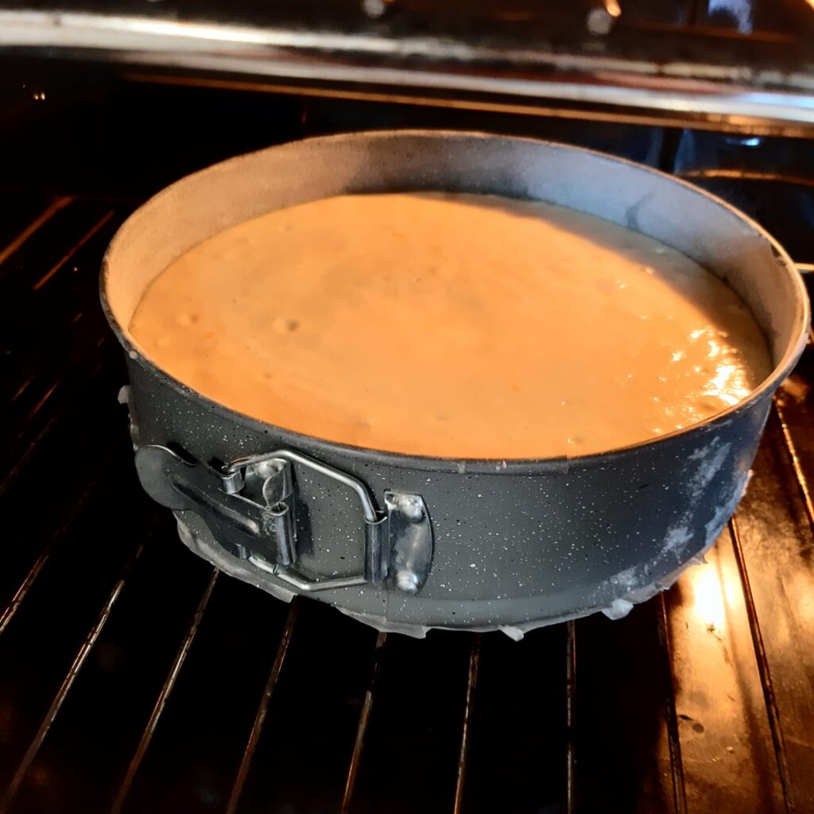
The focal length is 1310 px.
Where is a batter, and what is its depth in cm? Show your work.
Location: (451, 330)
Edges: (139, 305), (765, 349)
Size in pixels = √((765 − 139)² + (349 − 305)²) = 628 px
Actual size ≈ 23.7 cm
Depth = focal length × actual size / size in pixels = 1310 × 23.7 / 628 = 49.4 cm
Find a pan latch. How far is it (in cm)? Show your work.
Location: (273, 515)
Edges: (136, 467), (432, 560)
Size in pixels = √((432 − 136)² + (560 − 467)²) = 310 px
Actual size ≈ 9.6 cm
Depth = focal length × actual size / size in pixels = 1310 × 9.6 / 310 = 40.6 cm
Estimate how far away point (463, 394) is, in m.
0.454
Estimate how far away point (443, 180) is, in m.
0.591
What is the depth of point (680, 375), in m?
0.474
